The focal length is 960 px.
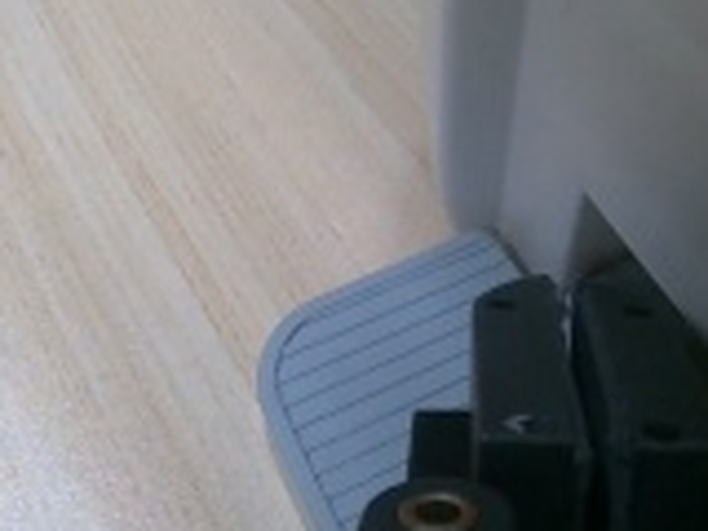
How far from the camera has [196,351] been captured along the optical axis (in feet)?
0.42

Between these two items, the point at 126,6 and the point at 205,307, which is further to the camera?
the point at 126,6

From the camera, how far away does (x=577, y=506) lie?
0.07m

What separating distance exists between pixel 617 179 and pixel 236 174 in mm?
70

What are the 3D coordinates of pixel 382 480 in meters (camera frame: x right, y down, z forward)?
(0.003, 0.022, 0.099)

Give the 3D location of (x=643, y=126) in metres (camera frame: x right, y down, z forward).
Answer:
(0.028, -0.013, 0.090)

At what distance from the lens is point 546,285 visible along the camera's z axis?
0.325 ft

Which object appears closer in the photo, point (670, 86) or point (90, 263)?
point (670, 86)

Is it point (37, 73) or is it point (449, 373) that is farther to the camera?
point (37, 73)

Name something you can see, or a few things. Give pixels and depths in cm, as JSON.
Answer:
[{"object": "grey ribbed pedal", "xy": [382, 382], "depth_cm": 10.0}]

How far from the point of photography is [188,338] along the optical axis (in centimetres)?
13.0

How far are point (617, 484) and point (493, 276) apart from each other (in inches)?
1.80

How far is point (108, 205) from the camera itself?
5.63 inches

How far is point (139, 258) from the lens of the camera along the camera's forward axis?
13.8 centimetres

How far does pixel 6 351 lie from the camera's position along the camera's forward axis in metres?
0.13

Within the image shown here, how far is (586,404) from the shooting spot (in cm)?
8.3
